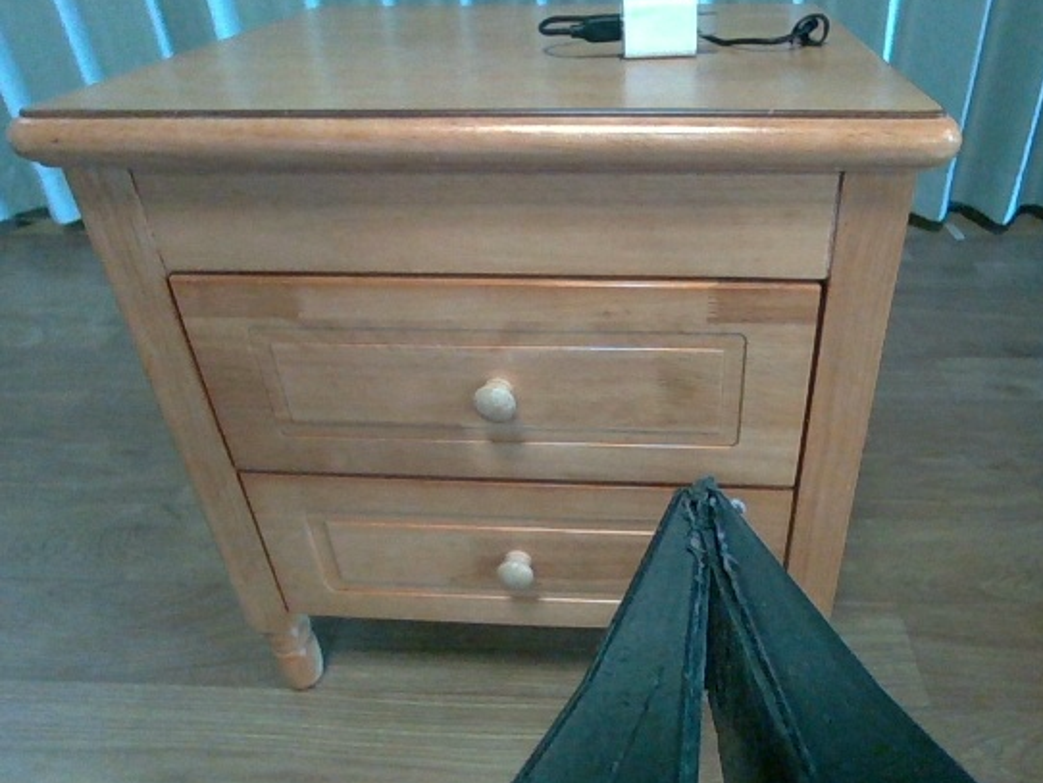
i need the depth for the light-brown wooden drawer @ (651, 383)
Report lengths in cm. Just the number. 44.8
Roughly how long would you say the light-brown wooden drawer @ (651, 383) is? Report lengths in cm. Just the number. 36.1
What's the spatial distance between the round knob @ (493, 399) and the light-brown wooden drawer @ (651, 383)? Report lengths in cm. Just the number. 9.2
